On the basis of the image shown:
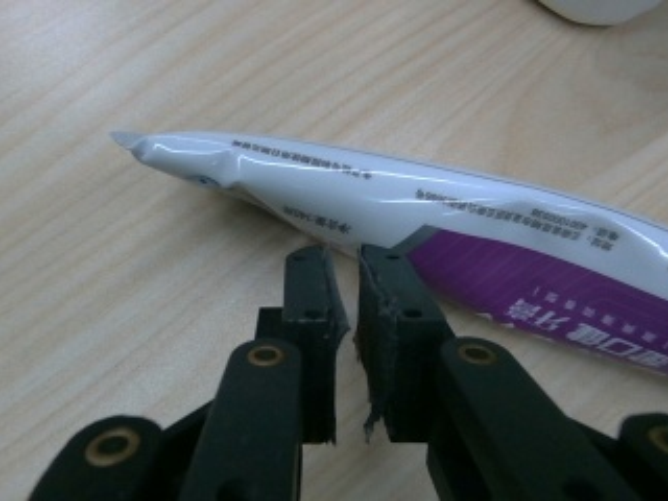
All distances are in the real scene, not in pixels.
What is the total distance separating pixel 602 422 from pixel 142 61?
18.0 cm

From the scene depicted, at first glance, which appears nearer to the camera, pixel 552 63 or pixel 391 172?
pixel 391 172

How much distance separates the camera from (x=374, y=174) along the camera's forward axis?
0.10 m

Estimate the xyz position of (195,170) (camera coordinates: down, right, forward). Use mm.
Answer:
(-18, -31, 98)

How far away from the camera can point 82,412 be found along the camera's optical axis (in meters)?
0.12

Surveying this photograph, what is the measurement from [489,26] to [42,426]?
7.46 inches

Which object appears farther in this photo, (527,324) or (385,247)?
(527,324)

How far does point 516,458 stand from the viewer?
0.05 m

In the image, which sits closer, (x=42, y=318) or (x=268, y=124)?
(x=42, y=318)

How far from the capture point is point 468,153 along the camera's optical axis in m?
0.15

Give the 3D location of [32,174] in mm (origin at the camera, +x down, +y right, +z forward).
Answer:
(-25, -99, 142)

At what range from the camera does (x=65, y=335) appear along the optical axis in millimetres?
125

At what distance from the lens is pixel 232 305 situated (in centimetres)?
12.9

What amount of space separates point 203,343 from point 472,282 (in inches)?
2.91

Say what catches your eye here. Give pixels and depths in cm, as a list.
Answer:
- tube (491, 220): 10.4 cm

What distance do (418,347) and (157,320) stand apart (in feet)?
0.27

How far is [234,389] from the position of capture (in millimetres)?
62

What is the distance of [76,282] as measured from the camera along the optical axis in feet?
0.43
